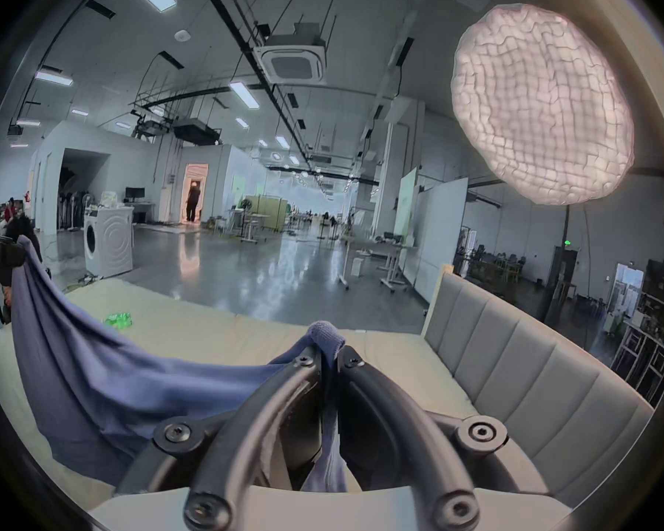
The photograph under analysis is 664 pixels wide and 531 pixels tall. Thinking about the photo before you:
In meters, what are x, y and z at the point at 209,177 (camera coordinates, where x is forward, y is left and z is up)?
(5.890, 4.115, 2.916)

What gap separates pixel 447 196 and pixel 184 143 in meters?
8.339

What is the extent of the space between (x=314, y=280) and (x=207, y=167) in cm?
591.6

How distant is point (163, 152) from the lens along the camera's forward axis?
4.896m

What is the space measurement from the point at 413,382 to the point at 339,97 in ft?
23.204

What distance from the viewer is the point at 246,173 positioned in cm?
670.0

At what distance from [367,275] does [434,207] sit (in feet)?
5.718

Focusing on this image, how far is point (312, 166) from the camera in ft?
23.127

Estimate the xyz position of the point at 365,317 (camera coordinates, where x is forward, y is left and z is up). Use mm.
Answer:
(2245, -371, -577)

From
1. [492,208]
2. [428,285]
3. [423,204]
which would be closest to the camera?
[428,285]

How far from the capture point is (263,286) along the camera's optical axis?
2.663 meters

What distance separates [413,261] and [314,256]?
2.256m

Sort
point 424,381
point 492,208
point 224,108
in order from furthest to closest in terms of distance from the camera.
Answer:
point 492,208
point 224,108
point 424,381

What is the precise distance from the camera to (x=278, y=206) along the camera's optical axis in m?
6.560

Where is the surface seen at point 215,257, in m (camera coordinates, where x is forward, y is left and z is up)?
(3.513, 2.161, 0.138)

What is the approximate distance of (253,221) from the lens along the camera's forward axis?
5.377m

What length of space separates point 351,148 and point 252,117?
3740 mm

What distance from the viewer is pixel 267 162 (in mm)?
6945

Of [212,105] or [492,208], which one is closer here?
[212,105]

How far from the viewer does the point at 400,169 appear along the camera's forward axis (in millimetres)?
5289

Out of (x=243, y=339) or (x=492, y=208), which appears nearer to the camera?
(x=243, y=339)

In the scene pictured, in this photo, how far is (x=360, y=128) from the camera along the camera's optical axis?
6.316 meters

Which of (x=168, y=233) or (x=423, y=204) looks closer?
(x=423, y=204)
